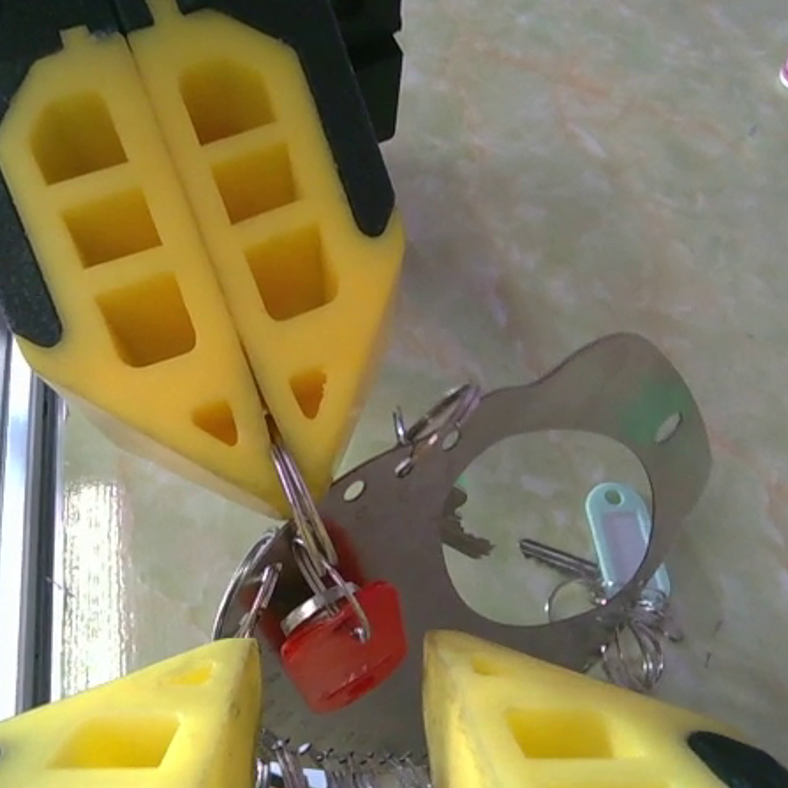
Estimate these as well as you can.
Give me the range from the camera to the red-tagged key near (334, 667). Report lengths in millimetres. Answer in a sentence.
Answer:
The red-tagged key near (334, 667) lies at roughly 108 mm from the camera.
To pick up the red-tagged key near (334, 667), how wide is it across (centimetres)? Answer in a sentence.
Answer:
A grasp on the red-tagged key near (334, 667) requires a jaw opening of about 2.0 cm.
